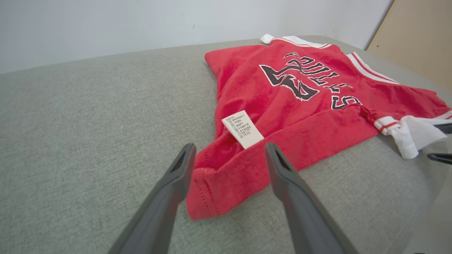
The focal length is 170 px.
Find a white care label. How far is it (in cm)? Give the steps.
Location: (243, 128)
Endpoints: (232, 114), (253, 144)
Span in the image = √((253 − 232)² + (144 − 114)²) = 37 px
True span ≈ 3.1 cm
Depth = focal length × true span / span in the image = 170 × 3.1 / 37 = 14.2 cm
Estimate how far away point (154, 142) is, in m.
0.16
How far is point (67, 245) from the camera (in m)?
0.10
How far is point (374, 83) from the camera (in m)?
0.28
